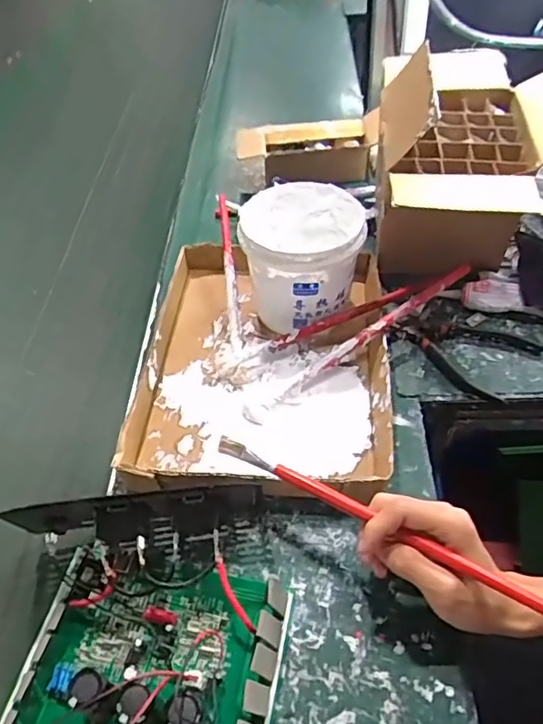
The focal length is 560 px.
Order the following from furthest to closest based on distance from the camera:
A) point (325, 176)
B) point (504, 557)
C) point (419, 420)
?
point (504, 557), point (325, 176), point (419, 420)

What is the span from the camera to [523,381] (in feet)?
1.785

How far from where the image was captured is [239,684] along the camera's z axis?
15.32 inches

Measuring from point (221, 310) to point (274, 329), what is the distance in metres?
0.065

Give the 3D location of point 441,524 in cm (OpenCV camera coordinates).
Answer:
(11.7, 11.2, 38.3)

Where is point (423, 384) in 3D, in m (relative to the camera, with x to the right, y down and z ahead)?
(0.151, 0.022, 0.554)

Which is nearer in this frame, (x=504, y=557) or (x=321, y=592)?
(x=321, y=592)

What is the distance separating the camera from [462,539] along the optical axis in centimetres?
38.0

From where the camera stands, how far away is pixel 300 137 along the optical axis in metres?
0.805

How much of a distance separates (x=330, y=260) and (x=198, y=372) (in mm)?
178

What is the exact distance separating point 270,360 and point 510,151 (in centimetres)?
32.1

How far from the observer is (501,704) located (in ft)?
1.737

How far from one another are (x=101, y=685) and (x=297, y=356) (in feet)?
1.111

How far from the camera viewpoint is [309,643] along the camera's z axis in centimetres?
40.5

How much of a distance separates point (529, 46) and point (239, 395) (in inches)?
26.36

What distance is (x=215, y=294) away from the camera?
0.647 m

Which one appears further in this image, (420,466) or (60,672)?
(420,466)

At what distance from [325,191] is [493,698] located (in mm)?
528

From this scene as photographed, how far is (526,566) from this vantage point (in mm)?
1042

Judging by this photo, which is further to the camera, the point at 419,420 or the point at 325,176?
the point at 325,176

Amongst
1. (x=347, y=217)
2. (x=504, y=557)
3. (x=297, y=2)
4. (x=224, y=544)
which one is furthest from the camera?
(x=297, y=2)

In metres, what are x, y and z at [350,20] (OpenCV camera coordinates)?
(0.184, -0.800, 1.308)

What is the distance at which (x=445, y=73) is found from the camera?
69.4 cm
